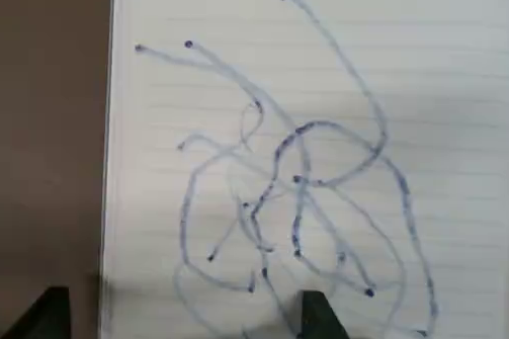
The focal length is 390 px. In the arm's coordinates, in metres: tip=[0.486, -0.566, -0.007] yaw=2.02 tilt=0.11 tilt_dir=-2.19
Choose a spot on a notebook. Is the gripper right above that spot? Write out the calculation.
Notebook: at (315, 132)
Spot straight below the gripper: (187, 294)
Error right in the image: about 0.047 m
Error up in the image: about 0.064 m
Image right, in the arm's axes = (cos(yaw), sin(yaw)) = (cos(2.02), sin(2.02)) = (-0.434, 0.901)
Image up, in the arm's axes = (-sin(yaw), cos(yaw)) = (-0.901, -0.434)
Move = error right * image right + error up * image up = 0.047 * (-0.434, 0.901) + 0.064 * (-0.901, -0.434) = (-0.078, 0.015) m
Goal = tip + move = (0.486, -0.566) + (-0.078, 0.015) = (0.408, -0.551) m
Distance to move = sqrt((-0.078)^2 + 0.015^2) = 0.079 m
Lined up (within 0.02 m)? 0.079 >= 0.02, so no
